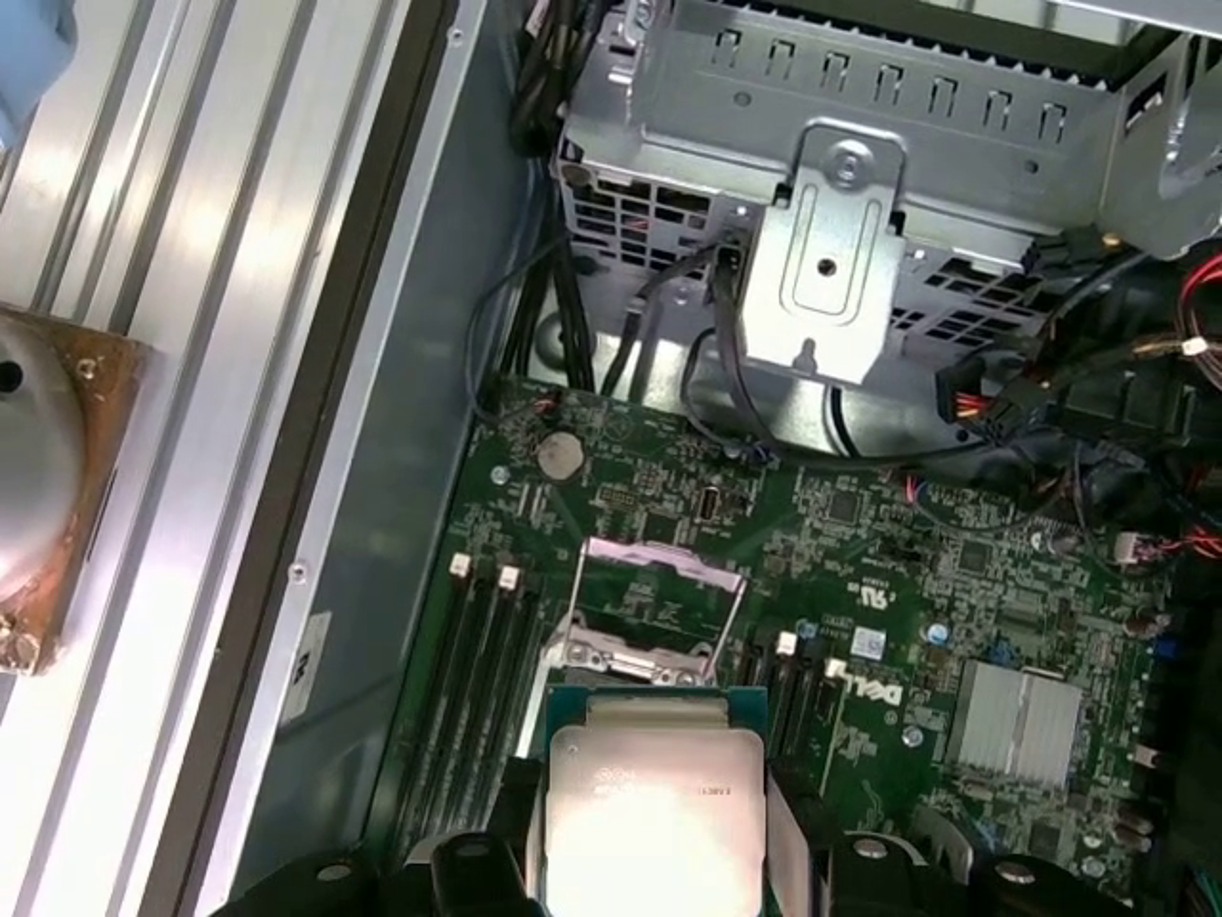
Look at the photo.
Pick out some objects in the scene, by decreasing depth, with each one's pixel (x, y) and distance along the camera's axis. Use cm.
black cable: [644, 300], 34.6 cm
black cable: [837, 411], 32.9 cm
silver metal CPU bracket: [684, 562], 32.0 cm
black RAM slot: [461, 587], 31.9 cm
black RAM slot: [491, 654], 31.5 cm
black RAM slot: [514, 677], 31.4 cm
black RAM slot: [434, 740], 31.4 cm
black RAM slot: [749, 661], 31.1 cm
black RAM slot: [434, 801], 31.1 cm
black cable: [730, 446], 30.9 cm
black RAM slot: [787, 675], 30.8 cm
green motherboard: [976, 669], 30.5 cm
silver heatsink: [1014, 725], 30.3 cm
black cable: [487, 298], 29.6 cm
black cable: [1159, 470], 27.3 cm
black cable: [726, 266], 26.9 cm
silver metal CPU bracket: [823, 268], 25.3 cm
black cable: [1121, 264], 23.6 cm

